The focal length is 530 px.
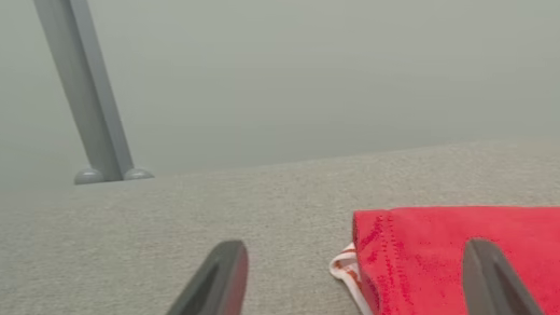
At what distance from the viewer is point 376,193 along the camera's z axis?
0.347 m

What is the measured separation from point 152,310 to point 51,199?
0.573 feet

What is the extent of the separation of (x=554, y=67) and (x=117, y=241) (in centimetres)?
58.3

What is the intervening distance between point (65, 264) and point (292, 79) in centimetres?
42.3

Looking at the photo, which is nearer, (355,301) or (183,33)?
(355,301)

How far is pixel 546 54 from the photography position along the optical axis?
2.133 ft

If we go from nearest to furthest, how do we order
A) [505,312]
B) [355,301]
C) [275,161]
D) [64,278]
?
[505,312] < [355,301] < [64,278] < [275,161]

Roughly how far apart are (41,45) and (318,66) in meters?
0.324

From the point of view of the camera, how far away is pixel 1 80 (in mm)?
686

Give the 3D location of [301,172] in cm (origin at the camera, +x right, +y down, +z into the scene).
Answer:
(1.5, 1.1, 39.1)

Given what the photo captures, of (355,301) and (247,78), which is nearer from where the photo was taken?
(355,301)

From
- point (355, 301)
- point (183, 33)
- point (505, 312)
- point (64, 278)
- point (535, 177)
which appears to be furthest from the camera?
point (183, 33)

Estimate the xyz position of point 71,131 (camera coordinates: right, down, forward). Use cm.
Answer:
(-26.3, -3.2, 71.6)

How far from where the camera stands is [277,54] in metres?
0.657

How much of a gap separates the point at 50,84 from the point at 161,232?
43.9cm

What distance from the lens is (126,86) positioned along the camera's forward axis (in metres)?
0.678

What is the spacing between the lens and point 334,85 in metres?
0.673

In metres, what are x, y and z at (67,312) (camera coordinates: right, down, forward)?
(-0.101, 0.074, 0.259)

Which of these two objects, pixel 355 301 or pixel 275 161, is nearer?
pixel 355 301

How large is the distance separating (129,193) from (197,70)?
30.8 centimetres

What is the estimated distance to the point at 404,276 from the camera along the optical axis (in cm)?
21.0

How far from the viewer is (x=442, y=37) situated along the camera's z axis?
644 millimetres

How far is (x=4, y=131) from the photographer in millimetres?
712
